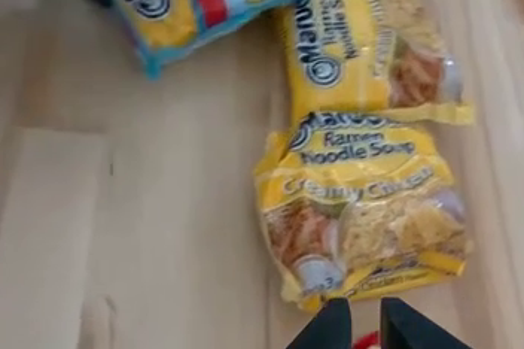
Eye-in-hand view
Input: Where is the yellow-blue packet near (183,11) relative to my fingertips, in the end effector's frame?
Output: Left: 0.089 m; up: 0.078 m; forward: 0.200 m.
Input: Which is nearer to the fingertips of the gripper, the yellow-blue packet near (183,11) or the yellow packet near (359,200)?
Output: The yellow packet.
